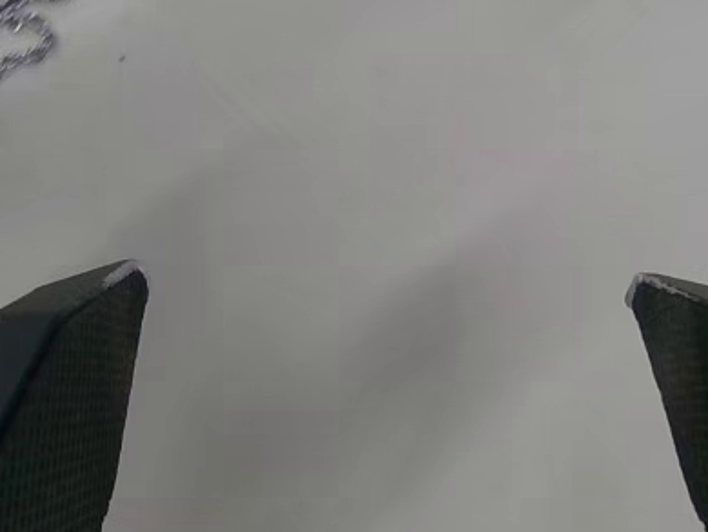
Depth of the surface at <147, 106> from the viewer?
5.6 inches

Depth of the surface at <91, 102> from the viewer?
5.5 inches

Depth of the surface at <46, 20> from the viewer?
5.5 inches

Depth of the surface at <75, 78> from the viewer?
5.5 inches

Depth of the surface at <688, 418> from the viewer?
3.5 inches

